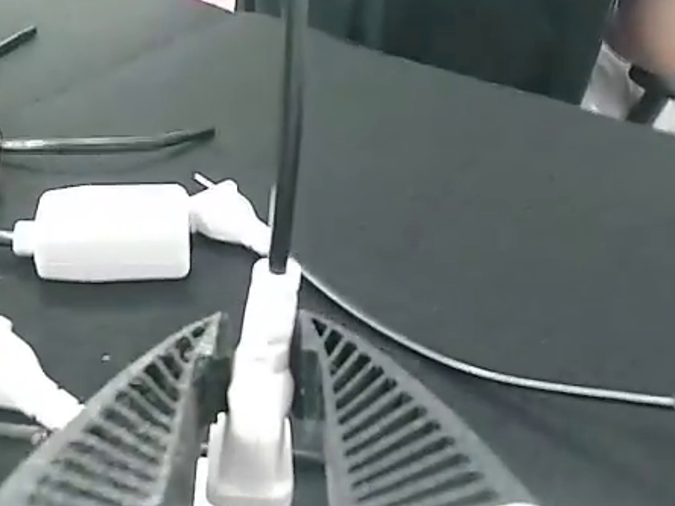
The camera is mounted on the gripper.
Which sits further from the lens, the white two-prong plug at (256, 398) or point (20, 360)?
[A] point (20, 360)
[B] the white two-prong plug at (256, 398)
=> A
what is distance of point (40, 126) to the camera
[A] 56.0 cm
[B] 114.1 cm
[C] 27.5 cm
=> C
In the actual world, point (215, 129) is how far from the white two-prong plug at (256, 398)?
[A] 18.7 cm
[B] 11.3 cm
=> A
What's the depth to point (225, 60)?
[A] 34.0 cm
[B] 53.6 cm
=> A
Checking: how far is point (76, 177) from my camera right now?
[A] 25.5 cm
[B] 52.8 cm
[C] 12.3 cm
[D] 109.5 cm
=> A
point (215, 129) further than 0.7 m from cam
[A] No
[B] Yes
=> A
